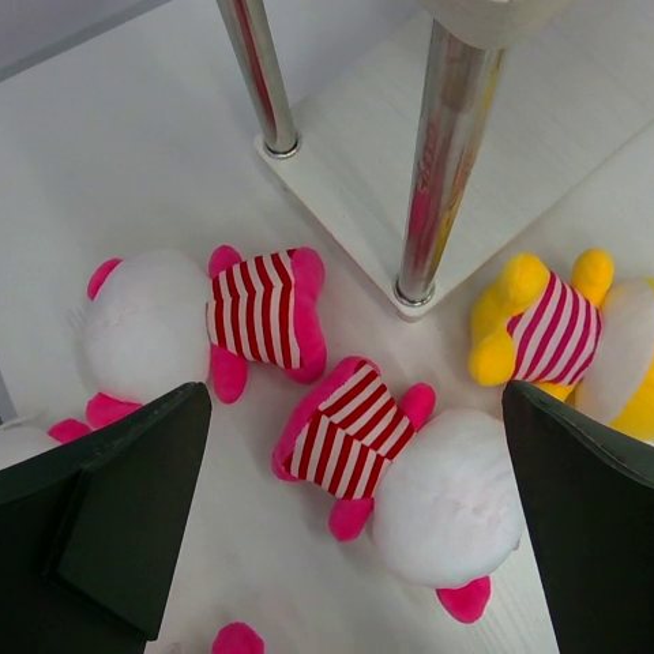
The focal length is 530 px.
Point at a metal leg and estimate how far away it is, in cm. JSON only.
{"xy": [244, 34], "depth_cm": 30.3}
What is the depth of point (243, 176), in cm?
48.9
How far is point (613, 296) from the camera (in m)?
0.391
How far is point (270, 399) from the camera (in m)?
0.442
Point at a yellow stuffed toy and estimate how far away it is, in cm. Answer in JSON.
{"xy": [638, 353], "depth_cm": 36.0}
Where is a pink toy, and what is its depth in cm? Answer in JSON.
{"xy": [439, 493], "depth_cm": 34.2}
